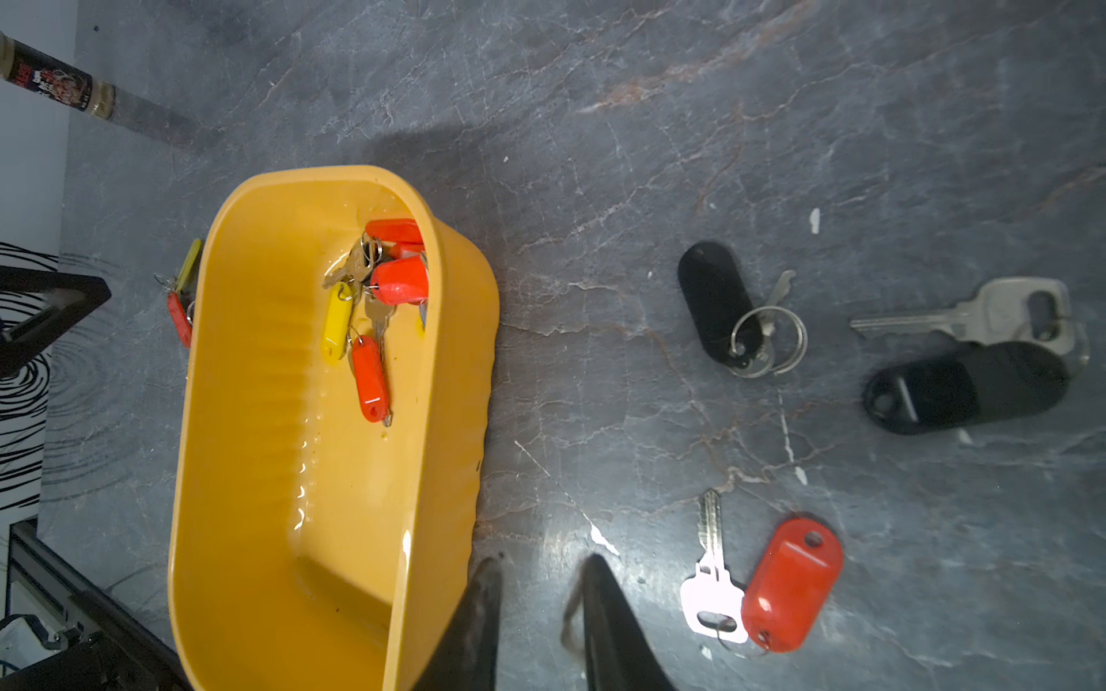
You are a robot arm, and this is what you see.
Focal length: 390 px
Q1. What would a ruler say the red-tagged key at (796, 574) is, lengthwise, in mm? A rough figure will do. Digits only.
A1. 49

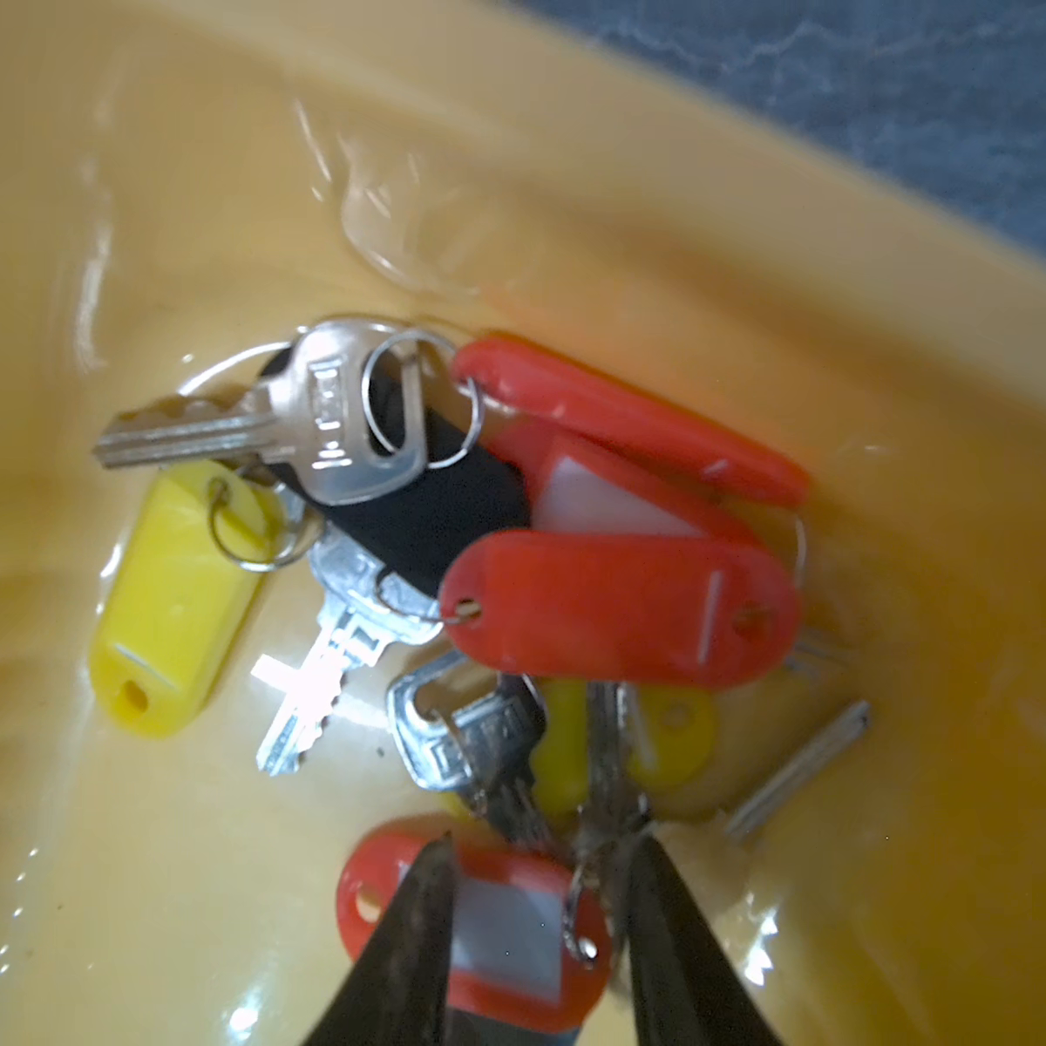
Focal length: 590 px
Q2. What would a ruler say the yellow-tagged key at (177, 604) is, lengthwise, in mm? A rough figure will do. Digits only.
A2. 47

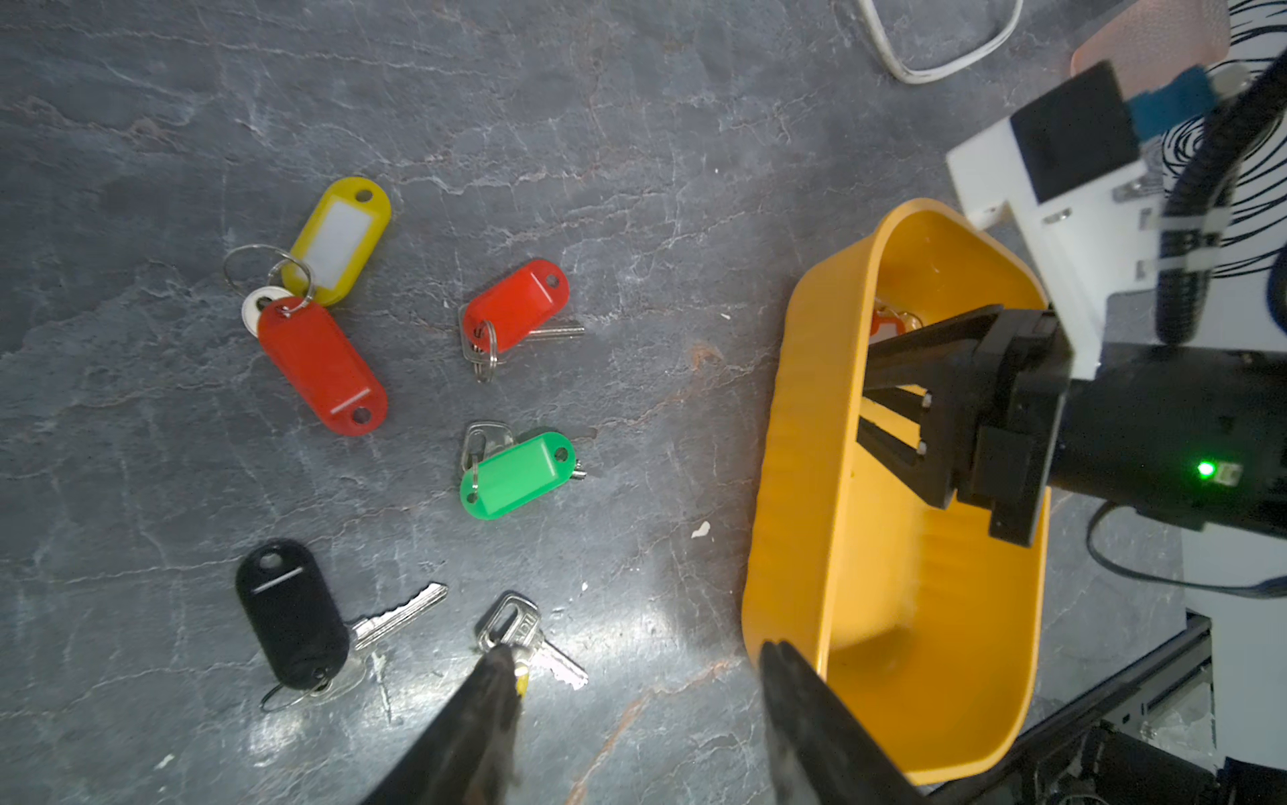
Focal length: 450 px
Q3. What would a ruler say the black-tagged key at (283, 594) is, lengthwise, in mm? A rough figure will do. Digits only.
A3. 49

